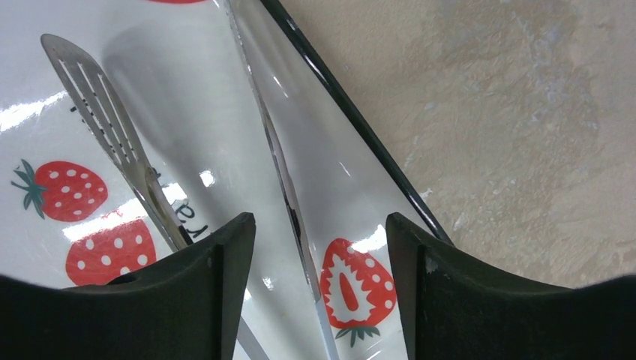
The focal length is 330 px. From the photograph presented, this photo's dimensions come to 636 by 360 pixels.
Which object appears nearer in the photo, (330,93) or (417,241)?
(417,241)

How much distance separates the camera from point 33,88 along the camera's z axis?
0.152 metres

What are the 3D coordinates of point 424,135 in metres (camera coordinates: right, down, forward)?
(0.055, -0.027, 0.176)

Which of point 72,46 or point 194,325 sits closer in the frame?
point 194,325

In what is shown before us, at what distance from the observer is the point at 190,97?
15.9 centimetres

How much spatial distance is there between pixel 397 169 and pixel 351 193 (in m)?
0.029

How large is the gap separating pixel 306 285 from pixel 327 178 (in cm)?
6.3

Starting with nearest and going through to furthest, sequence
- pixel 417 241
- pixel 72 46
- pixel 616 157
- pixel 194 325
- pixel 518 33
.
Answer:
pixel 194 325 < pixel 417 241 < pixel 72 46 < pixel 518 33 < pixel 616 157

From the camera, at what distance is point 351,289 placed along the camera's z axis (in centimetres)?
18.9

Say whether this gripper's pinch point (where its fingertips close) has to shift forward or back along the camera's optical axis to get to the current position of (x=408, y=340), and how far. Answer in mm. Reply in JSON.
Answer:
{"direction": "back", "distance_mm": 34}

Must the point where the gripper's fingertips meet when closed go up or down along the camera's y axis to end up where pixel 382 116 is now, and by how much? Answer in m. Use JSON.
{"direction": "up", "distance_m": 0.052}

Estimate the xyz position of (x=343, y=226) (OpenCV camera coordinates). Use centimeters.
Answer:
(1.1, 2.3, 18.0)

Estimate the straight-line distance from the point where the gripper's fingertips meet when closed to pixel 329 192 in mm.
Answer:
28

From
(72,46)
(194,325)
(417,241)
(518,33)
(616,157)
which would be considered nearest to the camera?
(194,325)

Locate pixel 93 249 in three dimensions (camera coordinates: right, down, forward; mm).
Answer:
(-124, 35, 172)

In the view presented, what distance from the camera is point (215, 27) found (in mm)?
153

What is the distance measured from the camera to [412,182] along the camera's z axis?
181 mm

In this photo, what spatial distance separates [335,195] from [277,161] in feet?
0.117

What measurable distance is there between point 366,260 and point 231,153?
0.095m

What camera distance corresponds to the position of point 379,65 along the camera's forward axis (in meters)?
0.166

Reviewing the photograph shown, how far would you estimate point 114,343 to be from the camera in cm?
5.5

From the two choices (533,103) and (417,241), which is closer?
(417,241)

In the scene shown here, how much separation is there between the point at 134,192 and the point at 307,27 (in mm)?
122

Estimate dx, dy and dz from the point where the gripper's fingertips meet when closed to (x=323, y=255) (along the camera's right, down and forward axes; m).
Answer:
(0.001, 0.024, 0.033)

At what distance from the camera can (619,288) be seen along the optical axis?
0.121 ft

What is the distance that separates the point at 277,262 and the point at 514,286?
0.135 m

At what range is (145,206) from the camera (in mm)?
169
